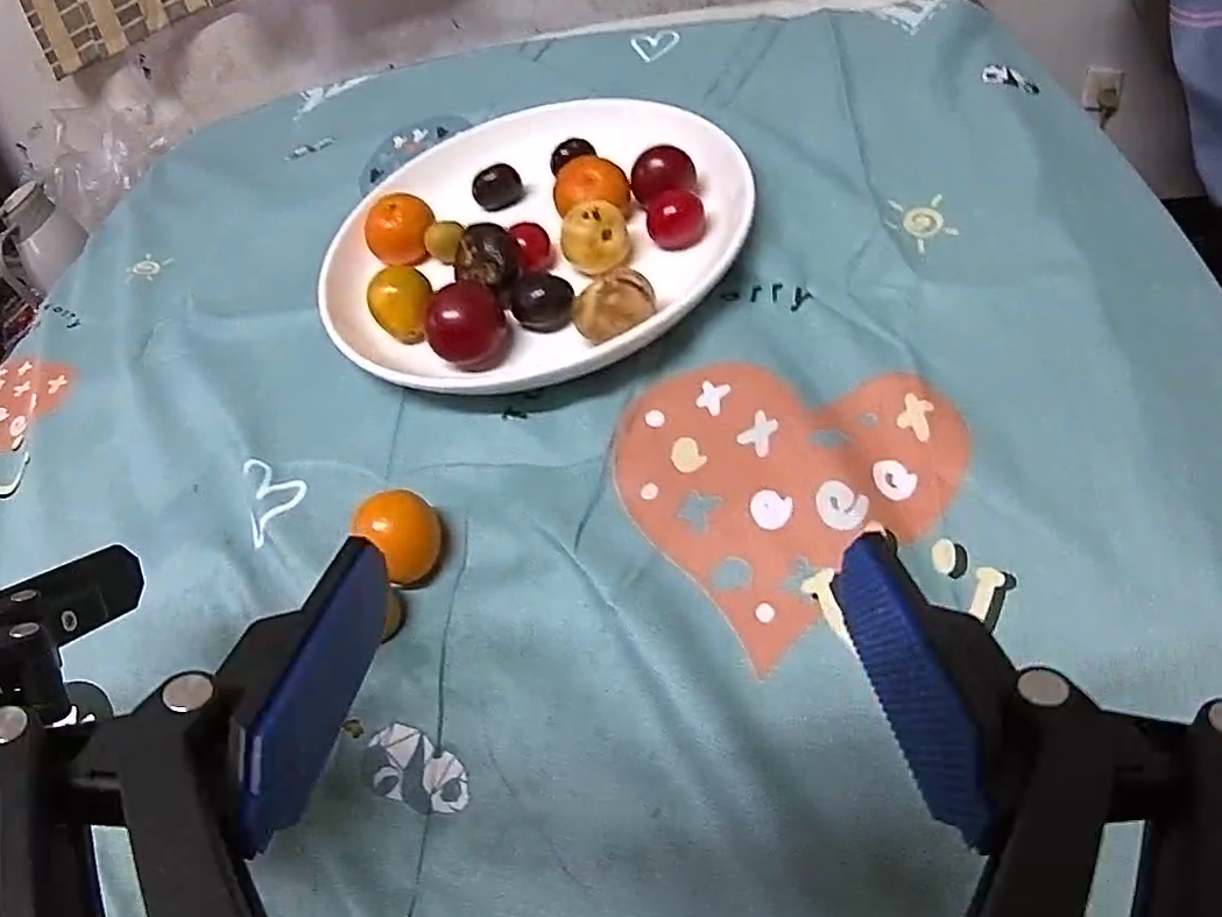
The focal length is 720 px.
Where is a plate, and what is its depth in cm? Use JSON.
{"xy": [522, 141], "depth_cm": 48.1}
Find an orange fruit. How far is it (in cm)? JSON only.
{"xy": [405, 530], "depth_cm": 27.6}
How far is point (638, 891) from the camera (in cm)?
18.6
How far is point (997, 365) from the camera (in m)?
0.29
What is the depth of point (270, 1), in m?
1.02
